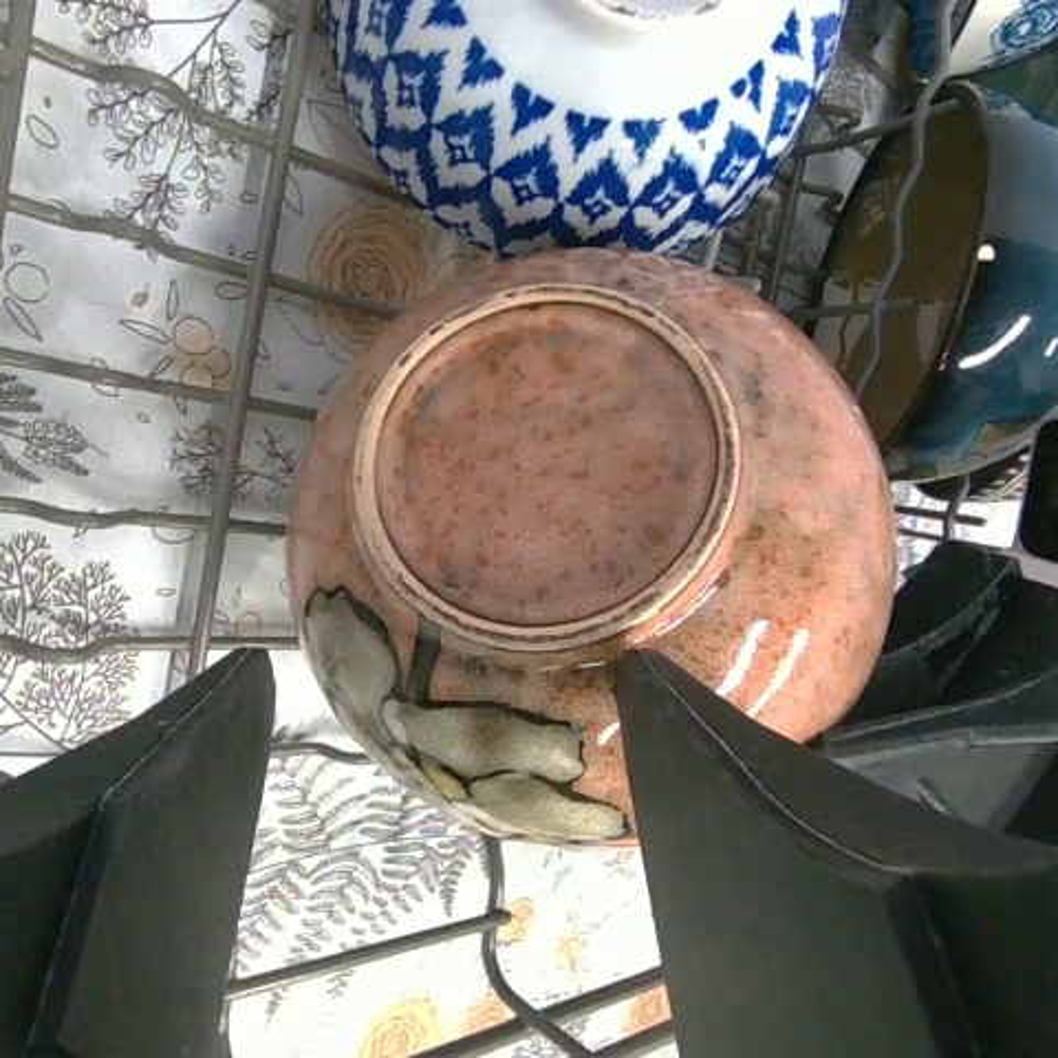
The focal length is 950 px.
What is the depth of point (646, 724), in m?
0.13
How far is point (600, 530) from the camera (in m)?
0.15
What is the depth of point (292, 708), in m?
0.25
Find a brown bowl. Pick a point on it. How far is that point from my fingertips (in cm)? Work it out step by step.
Where the fingertips would meet: pixel (449, 659), depth ~ 14.9 cm
Brown bowl: pixel (591, 483), depth ~ 15.6 cm
Forward = object depth - fingertip depth = 15.6 - 14.9 = 0.7 cm
Right of the fingertips ~ 2.3 cm
Down from the fingertips ~ -2.8 cm
Distance = sqrt(forward**2 + right**2 + down**2) = sqrt(0.7**2 + 2.3**2 + (-2.8)**2) = 3.7 cm
